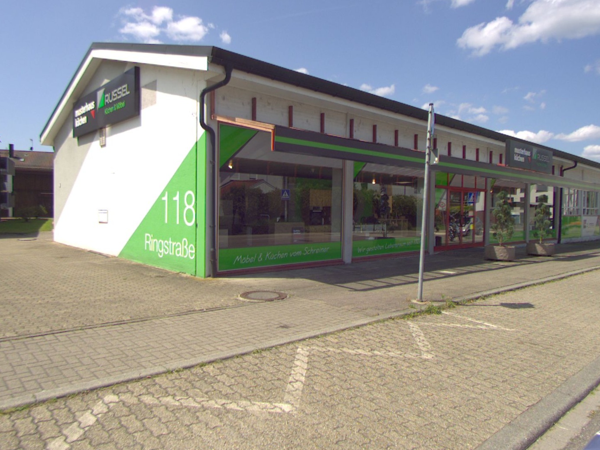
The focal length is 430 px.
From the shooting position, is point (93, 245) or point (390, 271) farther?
point (93, 245)

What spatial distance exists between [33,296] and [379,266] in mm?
7795

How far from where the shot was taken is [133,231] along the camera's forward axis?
11306 millimetres

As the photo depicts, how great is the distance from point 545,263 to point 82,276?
1216cm

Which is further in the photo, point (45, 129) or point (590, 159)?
point (590, 159)

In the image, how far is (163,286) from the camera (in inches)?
297

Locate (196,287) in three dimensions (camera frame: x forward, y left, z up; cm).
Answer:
(754, 184, -108)

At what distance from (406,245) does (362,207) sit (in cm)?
288

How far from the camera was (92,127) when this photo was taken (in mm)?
13045

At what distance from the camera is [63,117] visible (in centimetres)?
1574

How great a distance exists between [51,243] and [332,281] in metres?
13.0

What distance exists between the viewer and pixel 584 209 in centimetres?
2767

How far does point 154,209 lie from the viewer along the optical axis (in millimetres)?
10383

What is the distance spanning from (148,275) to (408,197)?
1750cm

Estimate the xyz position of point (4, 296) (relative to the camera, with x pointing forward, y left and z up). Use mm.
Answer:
(6210, 4498, -1045)

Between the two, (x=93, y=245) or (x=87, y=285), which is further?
(x=93, y=245)

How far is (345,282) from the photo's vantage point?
8344 millimetres

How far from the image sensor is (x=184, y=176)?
30.4 ft

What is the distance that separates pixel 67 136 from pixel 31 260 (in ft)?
20.9

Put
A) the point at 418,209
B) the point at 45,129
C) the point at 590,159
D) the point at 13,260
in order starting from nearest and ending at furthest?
the point at 13,260 → the point at 418,209 → the point at 45,129 → the point at 590,159

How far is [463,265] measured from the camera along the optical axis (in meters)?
11.7

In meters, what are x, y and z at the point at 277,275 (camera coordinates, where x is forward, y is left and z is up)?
(9.17, 0.50, -1.04)

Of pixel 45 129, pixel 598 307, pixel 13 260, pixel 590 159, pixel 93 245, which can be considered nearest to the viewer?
pixel 598 307
